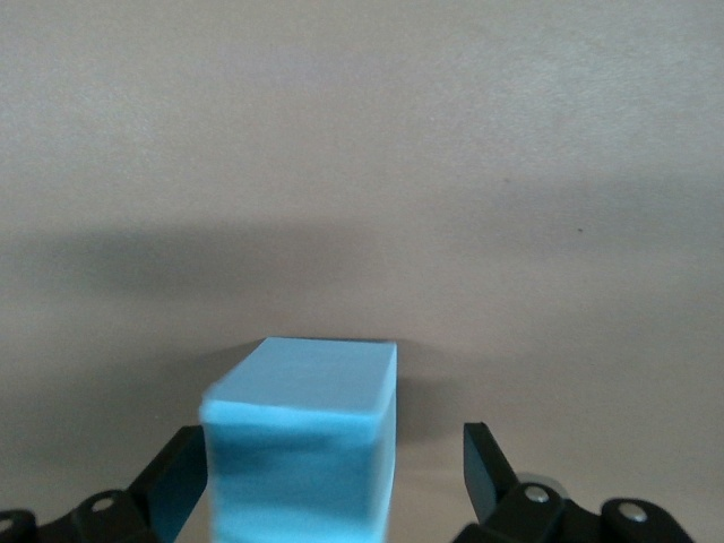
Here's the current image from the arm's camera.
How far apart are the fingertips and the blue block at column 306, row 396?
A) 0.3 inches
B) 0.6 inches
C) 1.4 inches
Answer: C
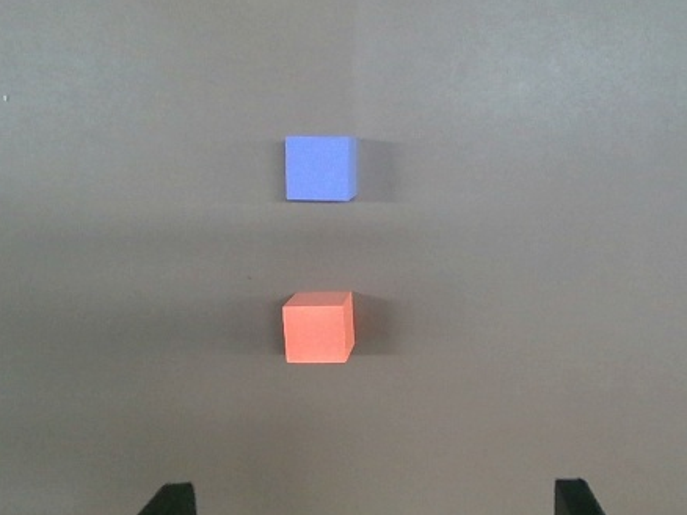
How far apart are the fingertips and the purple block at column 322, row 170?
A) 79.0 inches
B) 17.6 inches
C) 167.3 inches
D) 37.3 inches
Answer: B
